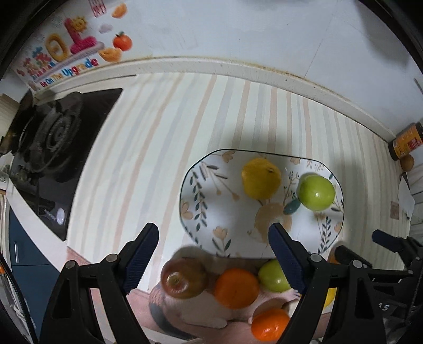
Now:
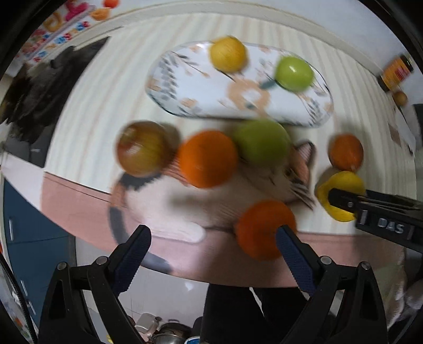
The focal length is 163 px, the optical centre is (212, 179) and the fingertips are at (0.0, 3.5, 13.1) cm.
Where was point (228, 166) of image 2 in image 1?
[251, 299]
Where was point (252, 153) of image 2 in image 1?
[269, 286]
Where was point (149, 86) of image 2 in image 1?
[182, 213]
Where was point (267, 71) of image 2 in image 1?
[293, 186]
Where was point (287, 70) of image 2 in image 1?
[313, 195]
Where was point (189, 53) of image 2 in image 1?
[219, 162]
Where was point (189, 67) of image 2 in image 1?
[218, 182]
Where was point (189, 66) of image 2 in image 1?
[218, 181]
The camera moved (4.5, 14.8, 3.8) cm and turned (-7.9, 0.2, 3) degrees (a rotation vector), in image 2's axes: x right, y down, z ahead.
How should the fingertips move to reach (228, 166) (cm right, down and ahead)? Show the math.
Same point in image 1: (251, 299)
Lens distortion: too large to triangulate
Depth by eye: about 15.2 cm
Right of the camera = (x - centre x) * depth / focal length = (228 - 212) * 15.2 / 163 = 1.5 cm
Down from the camera = (y - centre y) * depth / focal length = (166 - 179) * 15.2 / 163 = -1.2 cm
Offset = (right, down, depth) - fingertips = (1.5, -1.2, 15.2) - (0.0, 3.5, 13.1) = (1.5, -4.7, 2.1) cm
Between the fingers? no
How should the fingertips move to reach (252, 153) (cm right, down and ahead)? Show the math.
Same point in image 1: (269, 286)
Lens distortion: too large to triangulate
Depth by eye: about 15.7 cm
Right of the camera: about 4.0 cm
Down from the camera: about -2.6 cm
Offset = (right, down, depth) - fingertips = (4.0, -2.6, 15.7) - (0.0, 3.5, 13.1) = (4.0, -6.1, 2.6) cm
Between the fingers? no
